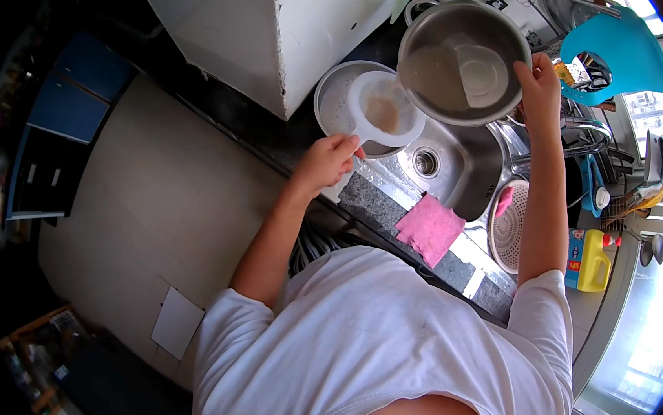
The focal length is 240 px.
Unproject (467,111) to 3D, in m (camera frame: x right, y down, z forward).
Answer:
(0.226, -0.161, 0.336)

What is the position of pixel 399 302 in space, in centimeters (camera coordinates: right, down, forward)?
(7.8, 11.0, 25.9)

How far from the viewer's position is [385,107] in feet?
1.339

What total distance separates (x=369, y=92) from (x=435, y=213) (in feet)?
1.043

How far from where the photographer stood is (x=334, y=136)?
346mm

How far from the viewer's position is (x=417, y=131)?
385 mm

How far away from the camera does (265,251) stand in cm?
31.5

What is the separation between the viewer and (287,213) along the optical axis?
0.320m

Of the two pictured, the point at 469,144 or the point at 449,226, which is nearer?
the point at 449,226

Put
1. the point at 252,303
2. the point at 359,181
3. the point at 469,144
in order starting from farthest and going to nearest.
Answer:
the point at 469,144, the point at 359,181, the point at 252,303

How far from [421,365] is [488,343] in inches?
3.20

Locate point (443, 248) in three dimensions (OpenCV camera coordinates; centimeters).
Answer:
(27.7, 10.1, 54.7)

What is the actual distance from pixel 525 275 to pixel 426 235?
29.4cm

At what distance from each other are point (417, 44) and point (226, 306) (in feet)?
1.628

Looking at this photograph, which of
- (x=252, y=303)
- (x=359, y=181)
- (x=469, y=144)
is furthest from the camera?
(x=469, y=144)

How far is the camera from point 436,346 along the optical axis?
0.177 m

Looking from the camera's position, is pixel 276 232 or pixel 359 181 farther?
pixel 359 181

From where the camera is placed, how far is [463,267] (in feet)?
1.847

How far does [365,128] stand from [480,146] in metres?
0.585

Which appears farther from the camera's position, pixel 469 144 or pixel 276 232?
pixel 469 144

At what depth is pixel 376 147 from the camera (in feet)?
1.600

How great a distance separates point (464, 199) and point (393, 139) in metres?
0.517

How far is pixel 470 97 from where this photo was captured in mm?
334
